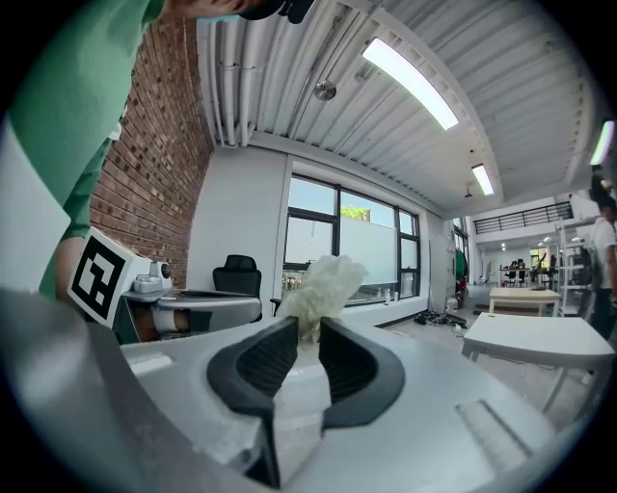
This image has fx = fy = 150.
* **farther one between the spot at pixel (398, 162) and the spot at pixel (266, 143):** the spot at pixel (398, 162)
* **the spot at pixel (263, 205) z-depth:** 1.80 meters
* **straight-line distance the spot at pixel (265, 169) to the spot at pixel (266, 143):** 0.39 meters
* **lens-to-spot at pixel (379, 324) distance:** 2.28 meters
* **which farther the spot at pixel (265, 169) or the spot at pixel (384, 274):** the spot at pixel (384, 274)
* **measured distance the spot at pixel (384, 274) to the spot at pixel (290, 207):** 2.33 meters
